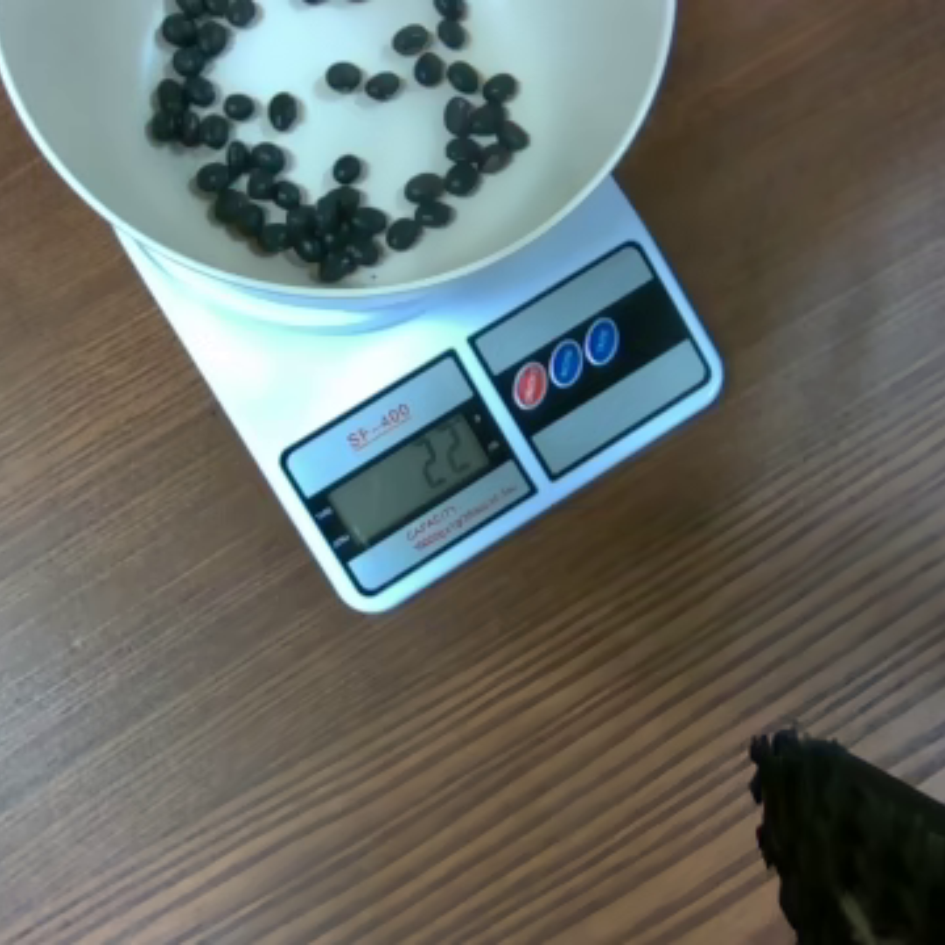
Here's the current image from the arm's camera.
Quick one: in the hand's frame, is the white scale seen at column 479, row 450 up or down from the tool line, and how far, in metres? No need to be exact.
Down: 0.04 m
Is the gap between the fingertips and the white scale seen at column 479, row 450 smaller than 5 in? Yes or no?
No
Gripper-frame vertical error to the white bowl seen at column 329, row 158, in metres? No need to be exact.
Up: 0.04 m
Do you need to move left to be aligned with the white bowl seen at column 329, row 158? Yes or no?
Yes
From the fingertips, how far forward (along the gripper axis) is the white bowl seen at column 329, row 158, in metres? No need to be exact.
0.21 m
